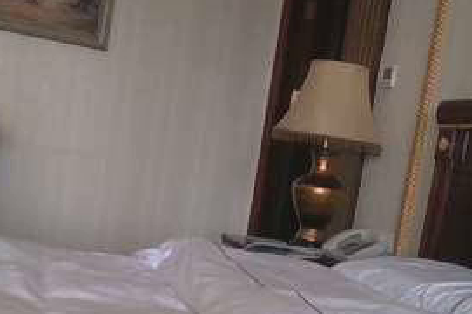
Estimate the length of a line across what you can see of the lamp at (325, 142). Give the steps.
Physical size ~ 57.5 cm
Edge pixels: (314, 62), (335, 208)
Apparent size = sqrt((335 - 314)**2 + (208 - 62)**2) = 148 px
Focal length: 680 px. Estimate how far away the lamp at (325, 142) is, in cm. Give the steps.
Depth = focal length * physical size / apparent size = 680 * 57.5 / 148 = 264.2 cm
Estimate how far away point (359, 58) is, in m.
2.959
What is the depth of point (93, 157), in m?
3.766
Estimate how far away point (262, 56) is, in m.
3.924
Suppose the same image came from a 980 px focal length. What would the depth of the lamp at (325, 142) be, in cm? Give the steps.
Depth = focal length * physical size / apparent size = 980 * 57.5 / 148 = 380.7 cm
